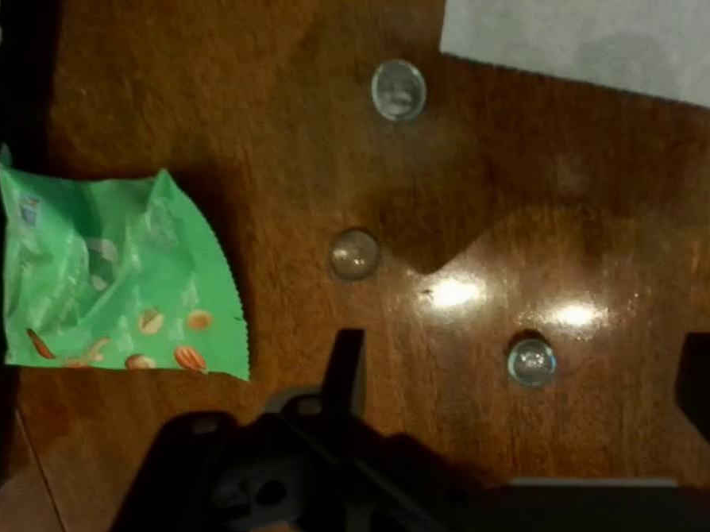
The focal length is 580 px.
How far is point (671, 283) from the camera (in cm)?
21.2
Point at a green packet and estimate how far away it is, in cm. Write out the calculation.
Location: (121, 302)
Opposite edges: (4, 262), (231, 276)
Span in the image = √((231 − 4)² + (276 − 262)²) = 227 px
Actual span ≈ 7.8 cm
Depth = focal length × actual span ÷ span in the image = 580 × 7.8 ÷ 227 = 19.9 cm
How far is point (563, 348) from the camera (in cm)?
22.3
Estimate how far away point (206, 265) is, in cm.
20.8
